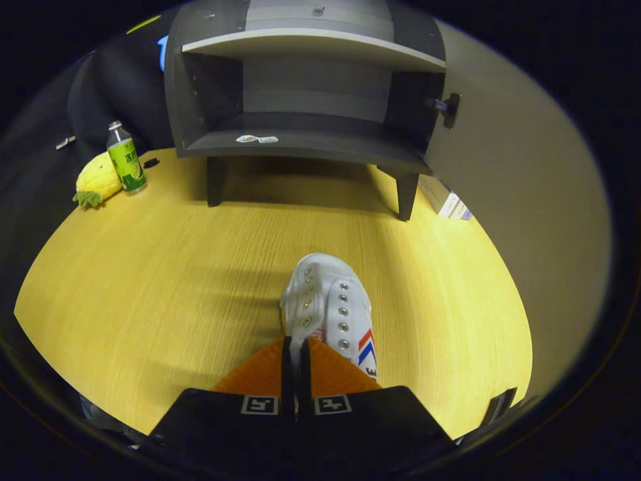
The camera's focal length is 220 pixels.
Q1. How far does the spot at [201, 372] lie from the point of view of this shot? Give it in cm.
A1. 15.3 centimeters.

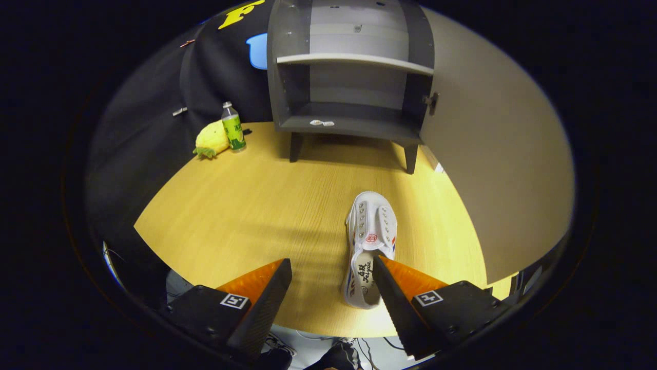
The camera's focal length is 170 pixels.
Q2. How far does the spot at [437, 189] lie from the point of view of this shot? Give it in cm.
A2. 37.2 centimeters.

